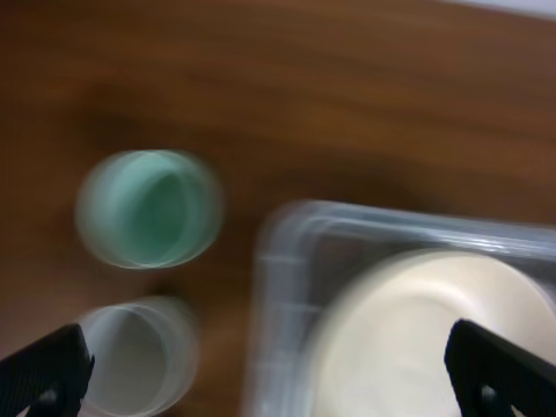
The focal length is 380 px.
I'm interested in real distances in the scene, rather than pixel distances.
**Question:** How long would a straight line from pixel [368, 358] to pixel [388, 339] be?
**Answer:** 22 millimetres

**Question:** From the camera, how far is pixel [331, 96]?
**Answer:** 340 millimetres

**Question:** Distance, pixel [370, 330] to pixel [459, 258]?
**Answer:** 92 millimetres

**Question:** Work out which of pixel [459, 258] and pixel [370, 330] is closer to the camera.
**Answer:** pixel [459, 258]

